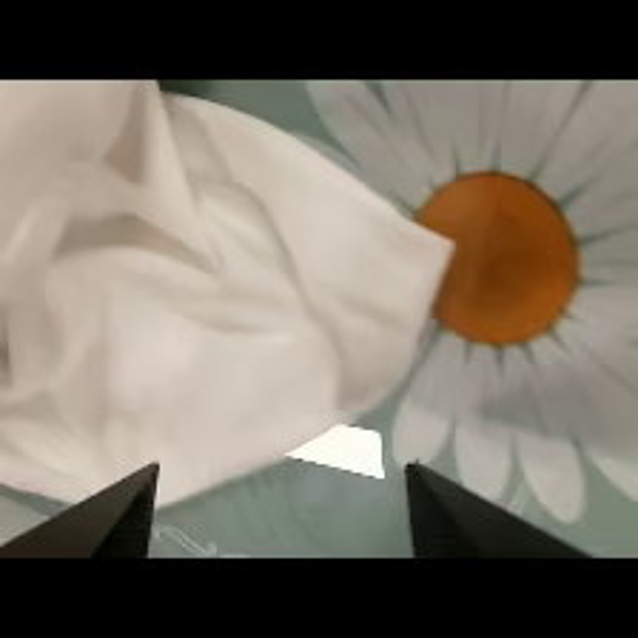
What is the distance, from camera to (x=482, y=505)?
160mm

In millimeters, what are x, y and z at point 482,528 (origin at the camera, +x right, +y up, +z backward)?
(47, -39, -148)

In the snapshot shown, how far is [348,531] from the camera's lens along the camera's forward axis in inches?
8.79

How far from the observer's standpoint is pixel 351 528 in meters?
0.222

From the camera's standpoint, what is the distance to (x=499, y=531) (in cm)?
14.5

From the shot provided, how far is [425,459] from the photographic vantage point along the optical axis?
192mm

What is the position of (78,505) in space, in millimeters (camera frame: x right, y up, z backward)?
(-49, -37, -160)

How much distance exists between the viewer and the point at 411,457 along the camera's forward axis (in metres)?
0.195

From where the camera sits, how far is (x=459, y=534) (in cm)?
15.5

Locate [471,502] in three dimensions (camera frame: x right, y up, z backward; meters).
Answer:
(0.048, -0.037, -0.162)

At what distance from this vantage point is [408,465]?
19.4cm

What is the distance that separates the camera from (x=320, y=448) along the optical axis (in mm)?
216
